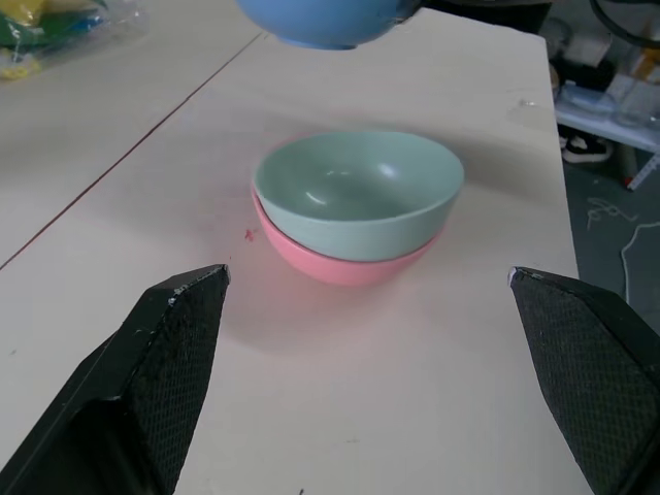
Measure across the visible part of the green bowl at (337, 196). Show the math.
True size ≈ 11.2 cm
Edge pixels: (258, 196), (456, 196)
Size in the image = 456 - 258 = 198 px
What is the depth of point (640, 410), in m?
0.060
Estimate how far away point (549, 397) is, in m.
0.084
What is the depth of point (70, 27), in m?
0.394
